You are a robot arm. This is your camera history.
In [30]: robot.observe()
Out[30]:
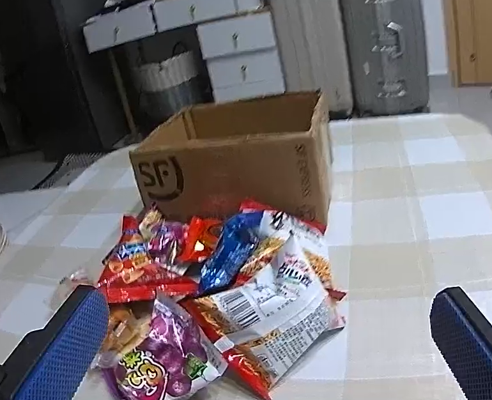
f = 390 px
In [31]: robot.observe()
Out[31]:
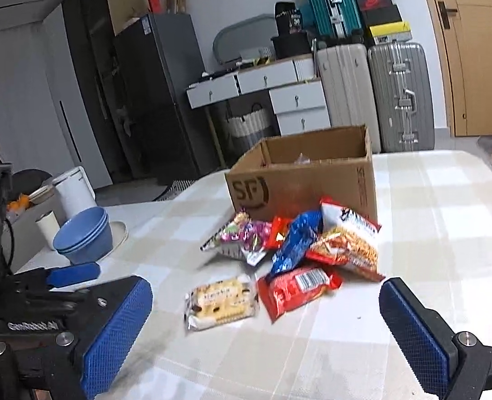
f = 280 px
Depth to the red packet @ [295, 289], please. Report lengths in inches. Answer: 10.3
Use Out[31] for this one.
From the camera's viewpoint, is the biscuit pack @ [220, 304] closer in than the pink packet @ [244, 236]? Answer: yes
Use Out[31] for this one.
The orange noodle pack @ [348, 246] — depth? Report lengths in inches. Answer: 10.3
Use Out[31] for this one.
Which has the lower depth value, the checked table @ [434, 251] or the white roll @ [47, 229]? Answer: checked table
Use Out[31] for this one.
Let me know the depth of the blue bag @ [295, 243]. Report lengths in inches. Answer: 10.8
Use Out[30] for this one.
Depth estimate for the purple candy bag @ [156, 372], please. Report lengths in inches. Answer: 10.1
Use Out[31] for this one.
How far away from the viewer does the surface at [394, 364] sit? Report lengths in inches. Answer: 6.7
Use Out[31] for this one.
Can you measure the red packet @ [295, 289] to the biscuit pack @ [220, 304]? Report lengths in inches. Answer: 3.3
